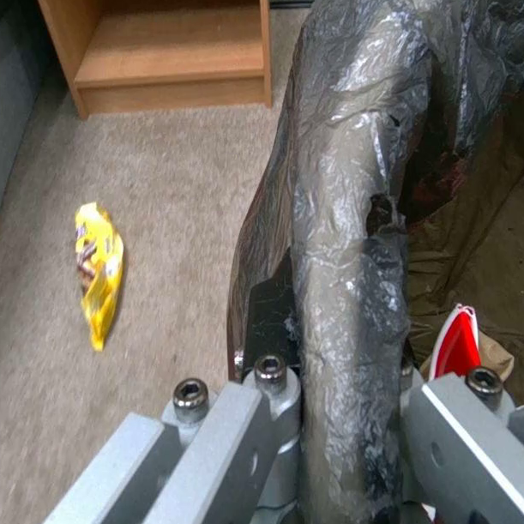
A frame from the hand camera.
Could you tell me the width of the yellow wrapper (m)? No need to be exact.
0.07 meters.
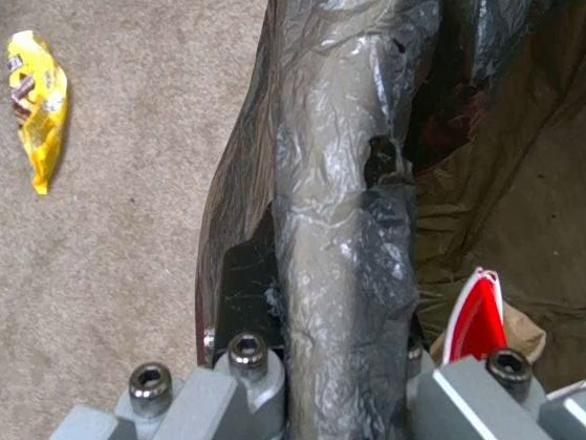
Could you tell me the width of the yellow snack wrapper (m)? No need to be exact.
0.07 meters.
